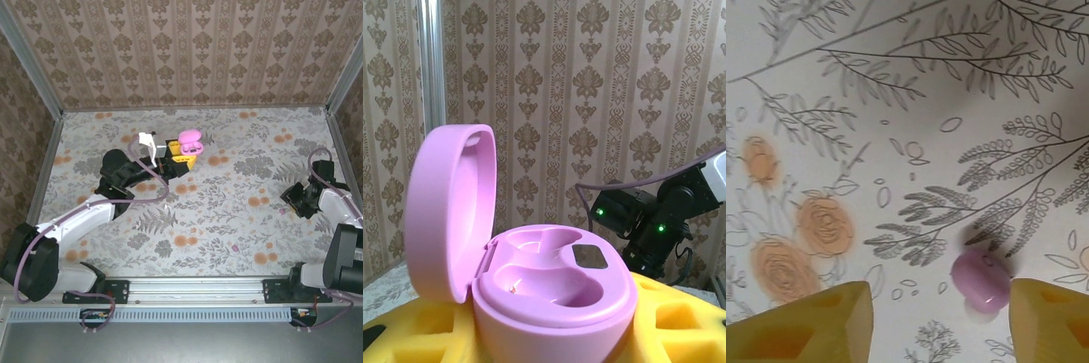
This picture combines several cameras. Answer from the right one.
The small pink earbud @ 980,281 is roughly 2.1 cm across.
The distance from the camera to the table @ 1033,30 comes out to 10.7 cm.
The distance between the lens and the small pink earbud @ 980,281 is 12.3 cm.
